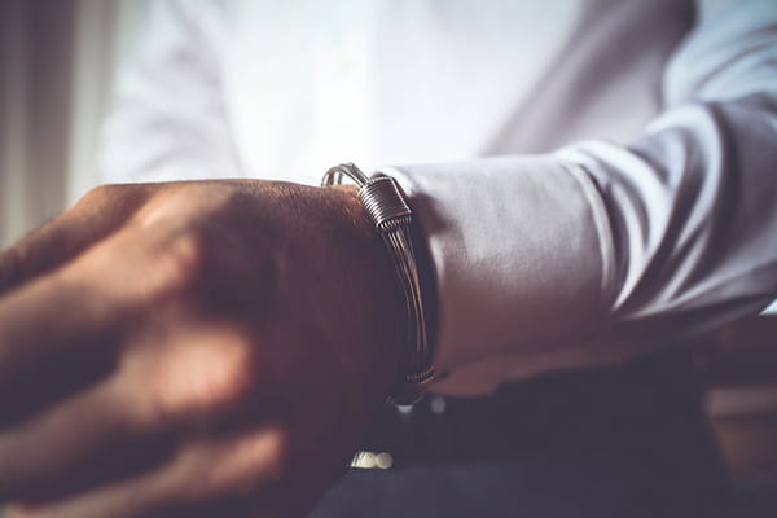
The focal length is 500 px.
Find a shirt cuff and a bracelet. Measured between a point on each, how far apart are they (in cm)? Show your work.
Shirt cuff: pixel (510, 264), depth ~ 15.9 cm
Bracelet: pixel (404, 264), depth ~ 13.9 cm
Offset across the image ~ 3.4 cm
Depth offset = 15.9 - 13.9 = 2.0 cm
Straight-line distance = sqrt(offset across the image**2 + depth offset**2) = sqrt(3.4**2 + 2.0**2) = 3.9 cm
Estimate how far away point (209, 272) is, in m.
0.101
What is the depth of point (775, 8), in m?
0.212
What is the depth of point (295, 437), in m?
0.106
